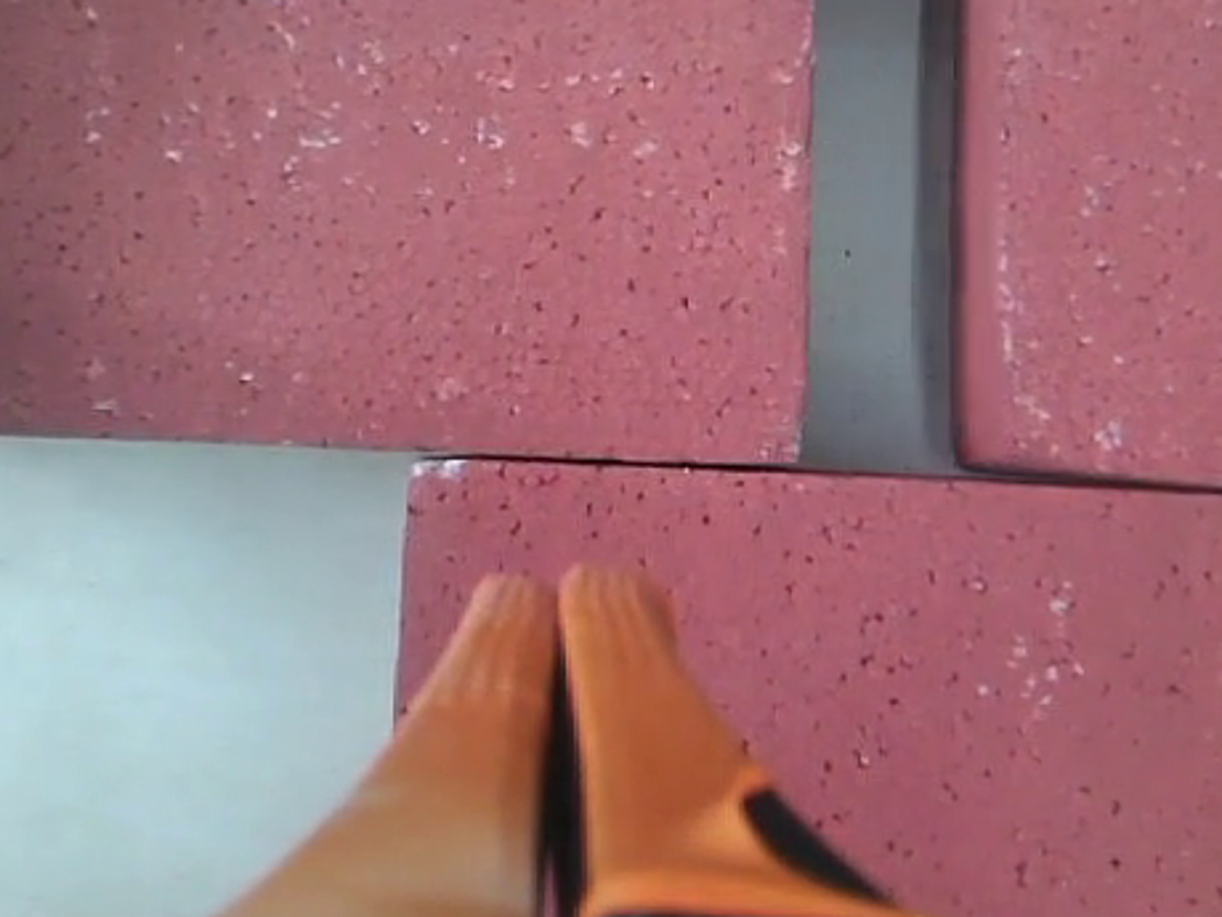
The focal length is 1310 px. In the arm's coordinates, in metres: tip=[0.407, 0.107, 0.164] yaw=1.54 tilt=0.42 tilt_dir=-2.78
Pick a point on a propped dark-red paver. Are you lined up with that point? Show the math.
Propped dark-red paver: pixel (1101, 721)
Where the gripper would land: (671, 509)
Gap right in the image ≈ 0.079 m
Gap up in the image ≈ -0.036 m
Image right, in the arm's axes = (cos(yaw), sin(yaw)) = (cos(1.54), sin(1.54)) = (0.031, 1.000)
Image up, in the arm's axes = (-sin(yaw), cos(yaw)) = (-1.000, 0.031)
Move = gap right * image right + gap up * image up = 0.079 * (0.031, 1.000) + (-0.036) * (-1.000, 0.031) = (0.038, 0.078) m
Goal = tip + move = (0.407, 0.107) + (0.038, 0.078) = (0.445, 0.185) m
Distance to move = sqrt(0.038^2 + 0.078^2) = 0.087 m
Lined up (within 0.02 m)? 0.087 >= 0.02, so no
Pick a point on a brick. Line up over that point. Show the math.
Brick: pixel (1191, 205)
Where the gripper would land: (671, 509)
Gap right in the image ≈ 0.096 m
Gap up in the image ≈ 0.060 m
Image right, in the arm's axes = (cos(yaw), sin(yaw)) = (cos(1.54), sin(1.54)) = (0.031, 1.000)
Image up, in the arm's axes = (-sin(yaw), cos(yaw)) = (-1.000, 0.031)
Move = gap right * image right + gap up * image up = 0.096 * (0.031, 1.000) + 0.060 * (-1.000, 0.031) = (-0.057, 0.098) m
Goal = tip + move = (0.407, 0.107) + (-0.057, 0.098) = (0.350, 0.205) m
Distance to move = sqrt((-0.057)^2 + 0.098^2) = 0.113 m
Already lined up (within 0.02 m)? 0.113 >= 0.02, so no
